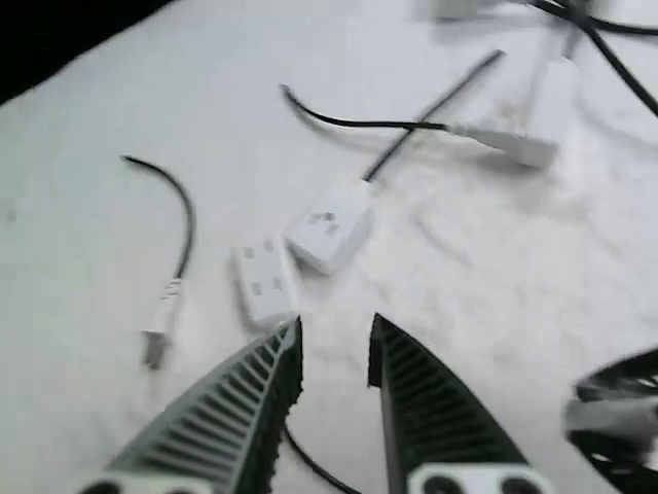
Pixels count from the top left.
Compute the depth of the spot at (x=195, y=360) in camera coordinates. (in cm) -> About 23.8 centimeters
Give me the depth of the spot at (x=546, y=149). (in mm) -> About 234 millimeters
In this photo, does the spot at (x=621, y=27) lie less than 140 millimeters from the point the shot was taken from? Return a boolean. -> False
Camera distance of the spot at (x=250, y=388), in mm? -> About 101 millimeters
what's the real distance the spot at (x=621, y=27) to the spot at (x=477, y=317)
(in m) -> About 0.175 meters
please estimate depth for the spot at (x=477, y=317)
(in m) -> About 0.214 meters
